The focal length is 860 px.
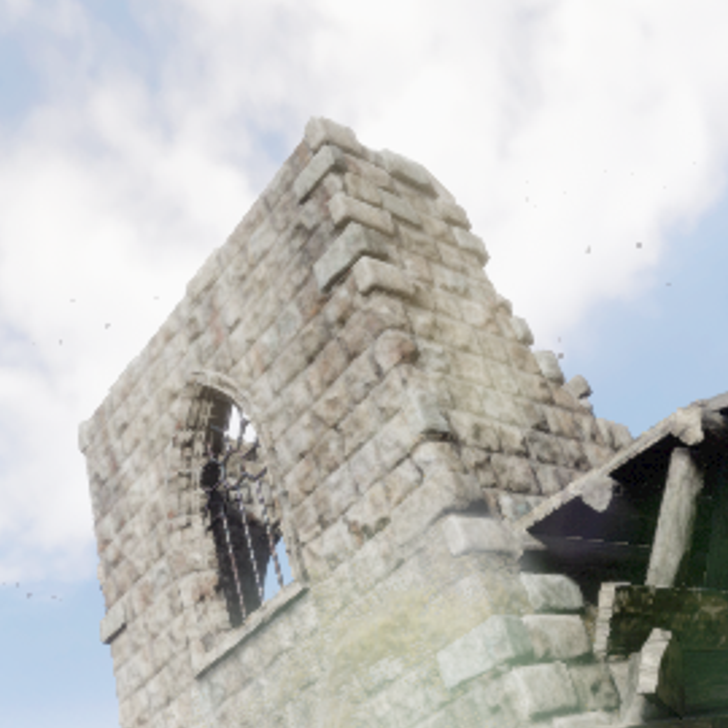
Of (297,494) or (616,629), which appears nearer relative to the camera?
(616,629)

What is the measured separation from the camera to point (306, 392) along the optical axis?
28.9ft

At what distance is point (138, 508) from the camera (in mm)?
11107

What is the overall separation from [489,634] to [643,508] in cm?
168

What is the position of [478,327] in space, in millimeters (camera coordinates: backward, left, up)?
(-9133, -1236, 341)

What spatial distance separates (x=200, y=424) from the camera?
34.6 ft

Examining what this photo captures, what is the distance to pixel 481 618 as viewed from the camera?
638cm

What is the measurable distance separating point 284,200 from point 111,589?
5.40m

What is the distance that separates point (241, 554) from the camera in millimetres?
12665

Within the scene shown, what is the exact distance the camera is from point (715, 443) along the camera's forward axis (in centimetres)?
604

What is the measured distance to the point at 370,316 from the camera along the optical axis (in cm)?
825

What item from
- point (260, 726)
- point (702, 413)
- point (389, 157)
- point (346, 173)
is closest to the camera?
point (702, 413)

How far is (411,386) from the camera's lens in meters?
7.67

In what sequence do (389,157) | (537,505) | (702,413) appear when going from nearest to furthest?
(702,413)
(537,505)
(389,157)

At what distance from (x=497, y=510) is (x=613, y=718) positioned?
195 centimetres

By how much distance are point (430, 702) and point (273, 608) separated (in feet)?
7.49

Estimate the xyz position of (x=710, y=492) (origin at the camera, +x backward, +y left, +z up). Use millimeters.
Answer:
(-7567, -3208, -1199)

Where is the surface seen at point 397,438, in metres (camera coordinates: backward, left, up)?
(-7.59, -0.32, -0.69)

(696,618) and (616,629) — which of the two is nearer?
(616,629)

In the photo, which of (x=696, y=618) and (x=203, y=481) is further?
(x=203, y=481)

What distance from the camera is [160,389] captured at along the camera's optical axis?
11.3 metres

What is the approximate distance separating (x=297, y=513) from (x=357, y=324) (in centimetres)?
193

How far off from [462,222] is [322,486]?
3.81m
